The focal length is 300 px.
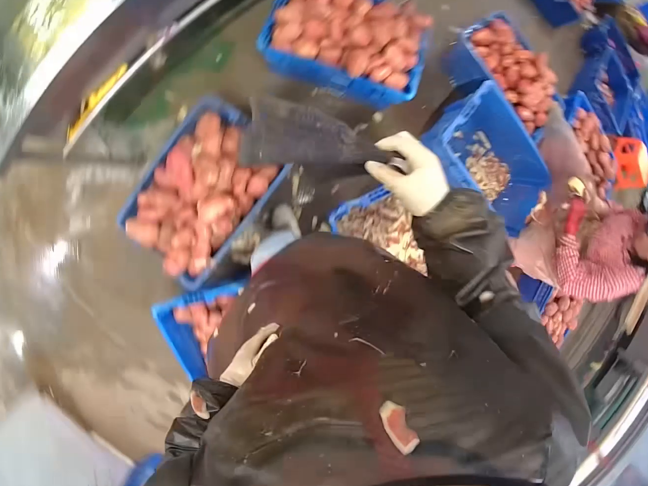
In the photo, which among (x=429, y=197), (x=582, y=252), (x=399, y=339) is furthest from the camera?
(x=582, y=252)

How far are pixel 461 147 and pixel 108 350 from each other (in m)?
2.129

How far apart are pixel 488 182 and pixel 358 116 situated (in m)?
0.714

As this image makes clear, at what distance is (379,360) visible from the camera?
0.265 m

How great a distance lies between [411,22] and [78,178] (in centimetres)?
161.3

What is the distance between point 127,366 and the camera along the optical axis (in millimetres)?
1286

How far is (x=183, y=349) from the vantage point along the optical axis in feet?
3.446

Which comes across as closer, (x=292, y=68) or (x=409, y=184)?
(x=409, y=184)

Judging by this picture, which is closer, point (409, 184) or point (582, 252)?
point (409, 184)

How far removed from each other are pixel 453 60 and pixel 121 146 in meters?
1.623

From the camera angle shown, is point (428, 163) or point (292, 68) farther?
point (292, 68)

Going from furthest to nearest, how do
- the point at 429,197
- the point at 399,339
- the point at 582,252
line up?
the point at 582,252 > the point at 429,197 > the point at 399,339

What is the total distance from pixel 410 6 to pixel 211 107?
845 mm

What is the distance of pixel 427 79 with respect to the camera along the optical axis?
123.4 cm

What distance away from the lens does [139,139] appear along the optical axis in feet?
3.665

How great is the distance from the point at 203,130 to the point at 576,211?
1.395 m

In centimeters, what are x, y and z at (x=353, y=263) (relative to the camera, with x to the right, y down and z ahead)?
(5.7, 3.9, 57.2)

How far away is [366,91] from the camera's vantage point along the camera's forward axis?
0.993 meters

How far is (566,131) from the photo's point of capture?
101.3cm

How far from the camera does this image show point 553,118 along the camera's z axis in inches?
39.60

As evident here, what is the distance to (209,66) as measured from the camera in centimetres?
107.8

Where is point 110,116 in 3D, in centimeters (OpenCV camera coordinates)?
(-98.0, -57.5, 105.2)

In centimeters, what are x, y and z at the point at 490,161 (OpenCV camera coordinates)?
(85.3, -39.2, 133.0)
